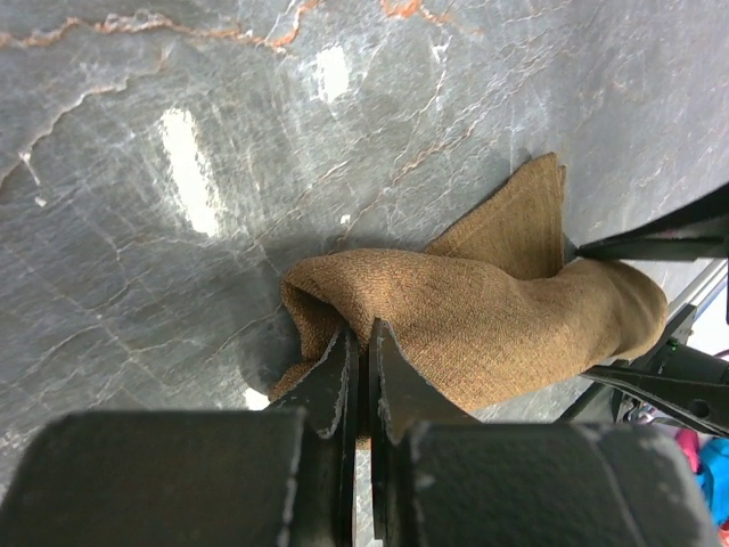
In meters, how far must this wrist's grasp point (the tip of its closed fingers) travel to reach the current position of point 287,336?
0.028

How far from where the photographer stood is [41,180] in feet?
0.315

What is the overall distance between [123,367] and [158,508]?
0.345 feet

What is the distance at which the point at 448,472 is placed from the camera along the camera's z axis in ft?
0.104

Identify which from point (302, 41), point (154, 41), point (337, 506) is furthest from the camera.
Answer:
point (302, 41)

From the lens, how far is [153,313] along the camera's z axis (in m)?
0.122

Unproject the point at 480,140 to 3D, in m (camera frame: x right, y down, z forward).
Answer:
(0.046, -0.057, 0.188)

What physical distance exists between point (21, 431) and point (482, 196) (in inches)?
7.13

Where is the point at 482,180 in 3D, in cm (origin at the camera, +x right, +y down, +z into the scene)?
(4.9, -4.2, 19.8)

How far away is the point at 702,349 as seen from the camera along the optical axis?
2.200 feet

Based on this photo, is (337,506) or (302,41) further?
(302,41)

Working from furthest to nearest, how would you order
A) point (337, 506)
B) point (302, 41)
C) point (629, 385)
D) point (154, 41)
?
1. point (629, 385)
2. point (302, 41)
3. point (154, 41)
4. point (337, 506)

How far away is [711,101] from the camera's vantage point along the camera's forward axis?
1.202ft

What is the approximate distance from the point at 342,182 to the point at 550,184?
12.7 centimetres

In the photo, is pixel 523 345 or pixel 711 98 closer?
pixel 523 345

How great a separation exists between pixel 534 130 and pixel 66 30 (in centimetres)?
18.6

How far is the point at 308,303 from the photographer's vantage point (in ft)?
0.480

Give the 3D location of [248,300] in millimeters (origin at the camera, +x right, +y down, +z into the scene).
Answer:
(-38, 8, 140)

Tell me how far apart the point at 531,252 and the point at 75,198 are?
0.650 ft

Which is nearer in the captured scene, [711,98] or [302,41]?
[302,41]

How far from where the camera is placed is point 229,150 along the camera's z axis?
4.75 inches

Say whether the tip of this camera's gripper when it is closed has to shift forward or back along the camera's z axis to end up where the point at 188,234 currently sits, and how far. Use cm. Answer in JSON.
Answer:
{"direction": "back", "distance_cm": 2.8}

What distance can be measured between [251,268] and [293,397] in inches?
2.42

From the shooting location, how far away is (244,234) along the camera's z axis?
13.2 centimetres

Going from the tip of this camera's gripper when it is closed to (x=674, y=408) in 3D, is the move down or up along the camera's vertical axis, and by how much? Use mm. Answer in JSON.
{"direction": "down", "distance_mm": 45}

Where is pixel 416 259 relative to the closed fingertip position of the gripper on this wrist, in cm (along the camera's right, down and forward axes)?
(1.8, -2.4, 1.2)

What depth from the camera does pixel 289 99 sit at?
0.128m
